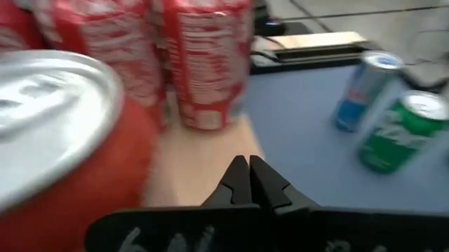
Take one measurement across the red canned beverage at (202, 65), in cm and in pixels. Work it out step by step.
Physical span ≈ 5.8 cm
Edges: (170, 65), (249, 65)
Apparent span = 249 − 170 = 79 px
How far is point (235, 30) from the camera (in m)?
0.140
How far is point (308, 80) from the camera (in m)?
0.523
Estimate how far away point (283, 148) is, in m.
0.386
